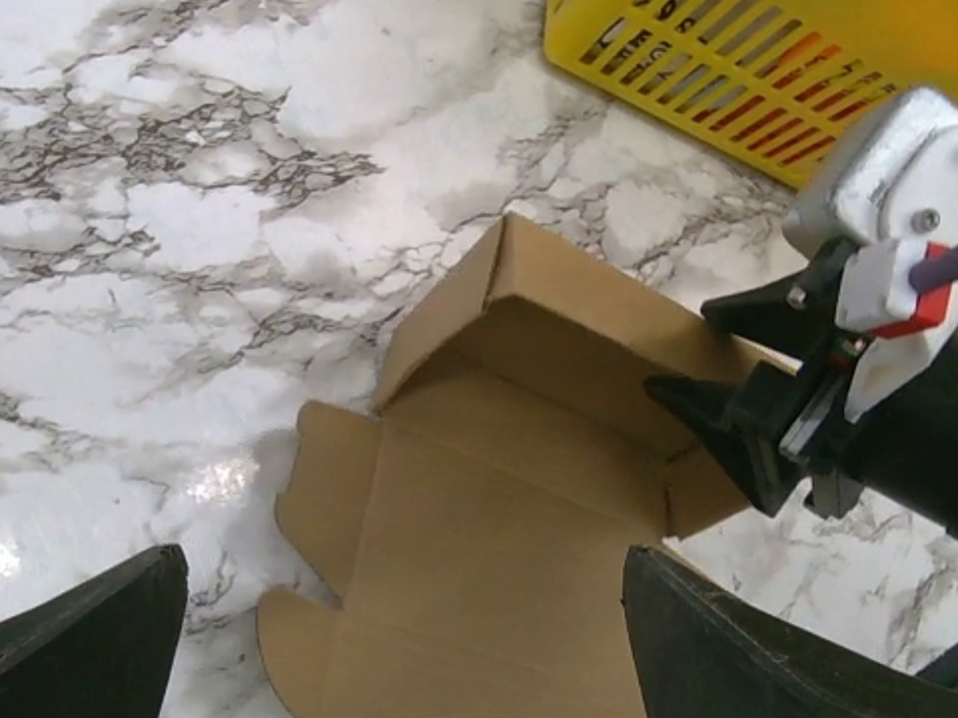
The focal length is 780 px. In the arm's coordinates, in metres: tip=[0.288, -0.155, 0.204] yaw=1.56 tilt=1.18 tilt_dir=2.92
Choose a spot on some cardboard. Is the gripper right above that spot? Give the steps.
Cardboard: at (472, 519)
Where the gripper would land: (208, 618)
Gap right in the image ≈ 0.120 m
Gap up in the image ≈ 0.050 m
Image right, in the arm's axes = (cos(yaw), sin(yaw)) = (cos(1.56), sin(1.56)) = (0.011, 1.000)
Image up, in the arm's axes = (-sin(yaw), cos(yaw)) = (-1.000, 0.011)
Move = gap right × image right + gap up × image up = 0.120 × (0.011, 1.000) + 0.050 × (-1.000, 0.011) = (-0.049, 0.121) m
New position = tip + move = (0.288, -0.155) + (-0.049, 0.121) = (0.239, -0.034) m
Distance to move = √((-0.049)² + 0.121²) = 0.131 m
Lined up (within 0.02 m)? 0.131 ≥ 0.02, so no
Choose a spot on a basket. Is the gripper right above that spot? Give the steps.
Basket: at (759, 64)
Where the gripper would land: (208, 618)
Gap right in the image ≈ 0.258 m
Gap up in the image ≈ 0.300 m
Image right, in the arm's axes = (cos(yaw), sin(yaw)) = (cos(1.56), sin(1.56)) = (0.011, 1.000)
Image up, in the arm's axes = (-sin(yaw), cos(yaw)) = (-1.000, 0.011)
Move = gap right × image right + gap up × image up = 0.258 × (0.011, 1.000) + 0.300 × (-1.000, 0.011) = (-0.297, 0.261) m
New position = tip + move = (0.288, -0.155) + (-0.297, 0.261) = (-0.009, 0.106) m
Distance to move = √((-0.297)² + 0.261²) = 0.395 m
Lined up (within 0.02 m)? 0.395 ≥ 0.02, so no
